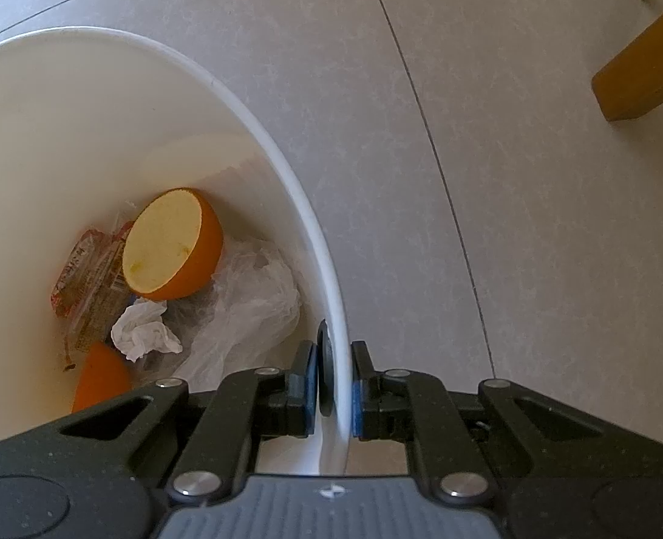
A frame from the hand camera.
Point (x=359, y=214) sits 355 mm from the camera.
The distance between the camera and point (x=584, y=5) comes out to 392 mm.
Point (x=545, y=379) has a depth from the camera of 342 mm.
From the lens, point (x=442, y=161) is about 362 mm away.
Measured point to point, point (x=216, y=54) and point (x=549, y=22) are 344 mm apart.
